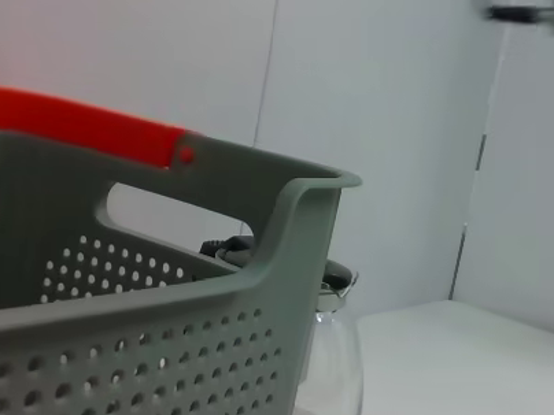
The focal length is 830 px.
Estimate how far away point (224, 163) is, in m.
0.430
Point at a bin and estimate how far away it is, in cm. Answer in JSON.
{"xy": [196, 365], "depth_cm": 29.7}
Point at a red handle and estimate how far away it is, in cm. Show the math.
Location: (47, 118)
Opposite edges: (48, 138), (55, 97)
Apparent size = sqrt((55 - 48)**2 + (138 - 97)**2) = 42 px
Real size ~ 2.4 cm
Distance from the camera = focal length * real size / apparent size = 830 * 2.4 / 42 = 47.4 cm
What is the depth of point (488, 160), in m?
1.012
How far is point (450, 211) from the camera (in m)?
0.989
